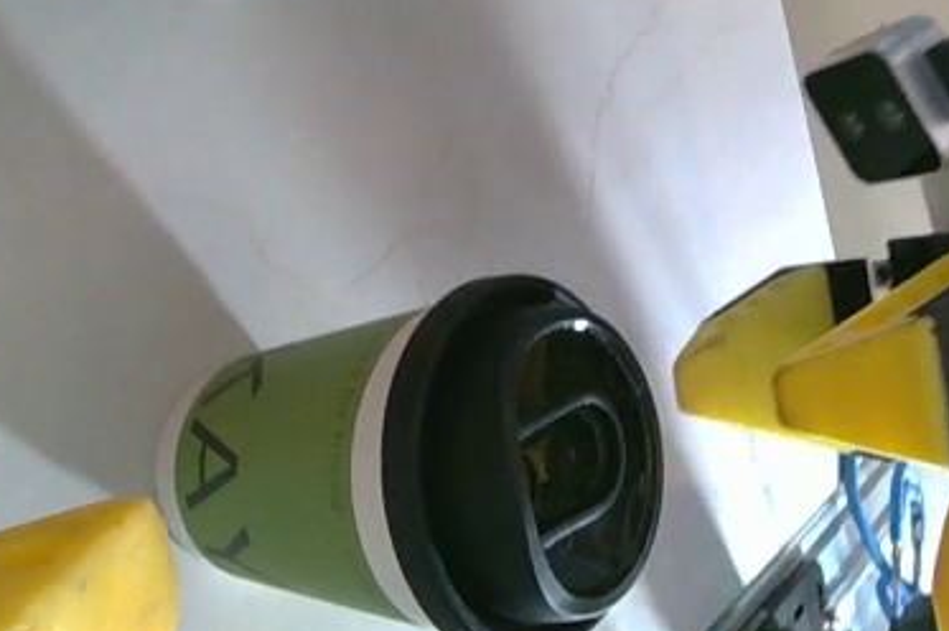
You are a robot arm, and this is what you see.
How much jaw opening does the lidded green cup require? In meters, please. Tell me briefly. Something like 0.079m.
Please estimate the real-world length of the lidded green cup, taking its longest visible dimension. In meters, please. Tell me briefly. It's 0.127m long.
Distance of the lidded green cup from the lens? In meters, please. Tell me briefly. Somewhere near 0.211m.
